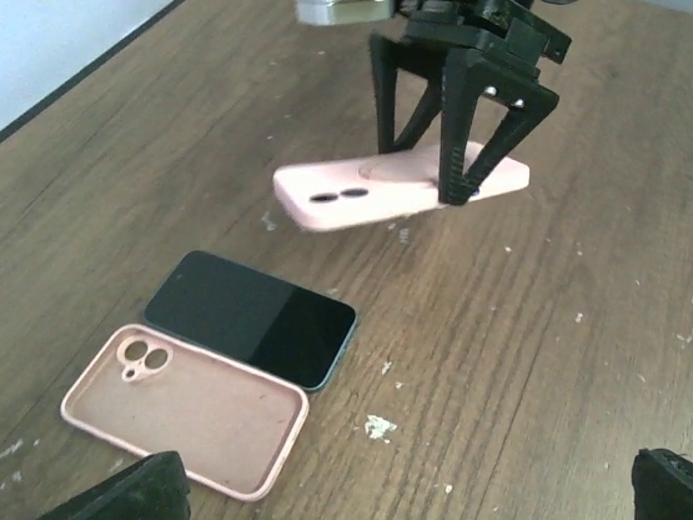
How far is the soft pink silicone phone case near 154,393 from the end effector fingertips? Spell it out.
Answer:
twenty-nine centimetres
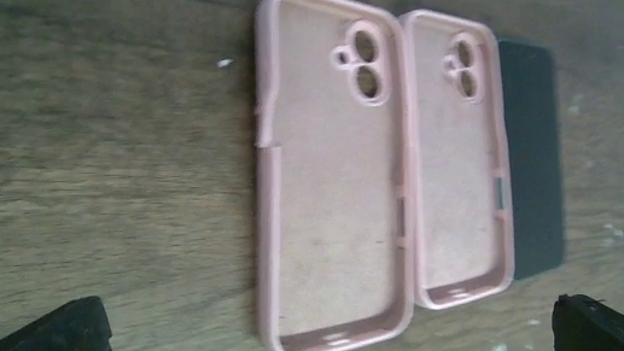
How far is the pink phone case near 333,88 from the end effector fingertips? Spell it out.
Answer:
thirteen centimetres
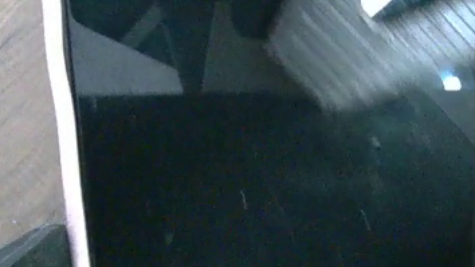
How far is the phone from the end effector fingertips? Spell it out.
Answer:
one centimetre
